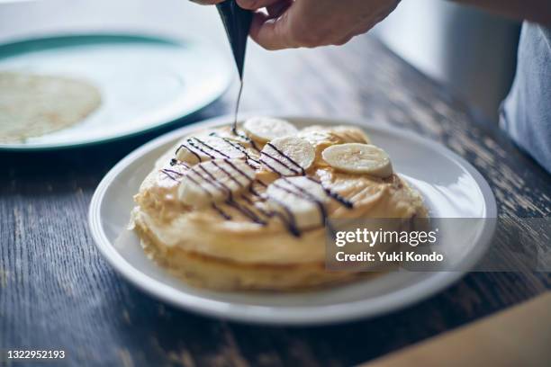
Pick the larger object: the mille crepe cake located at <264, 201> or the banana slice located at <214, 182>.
the mille crepe cake

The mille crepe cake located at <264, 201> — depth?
about 0.476 m

